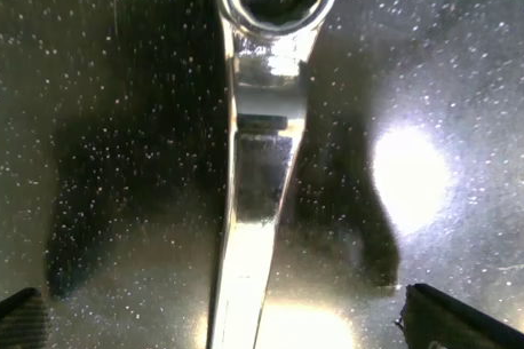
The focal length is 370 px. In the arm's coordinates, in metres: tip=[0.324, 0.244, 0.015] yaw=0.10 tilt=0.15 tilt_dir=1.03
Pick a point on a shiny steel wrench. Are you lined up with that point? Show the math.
Shiny steel wrench: pixel (268, 48)
Going straight down, the gripper lands at: (217, 311)
Offset right in the picture ≈ 0.010 m
Offset up in the picture ≈ 0.065 m
Picture right, in the arm's axes = (cos(yaw), sin(yaw)) = (cos(0.10), sin(0.10)) = (0.995, 0.100)
Picture up, in the arm's axes = (-sin(yaw), cos(yaw)) = (-0.100, 0.995)
Move = offset right × picture right + offset up × picture up = 0.010 × (0.995, 0.100) + 0.065 × (-0.100, 0.995) = (0.003, 0.066) m
Goal = tip + move = (0.324, 0.244) + (0.003, 0.066) = (0.327, 0.310) m
Length of the move = √(0.003² + 0.066²) = 0.066 m
Lined up (within 0.02 m)? 0.066 ≥ 0.02, so no
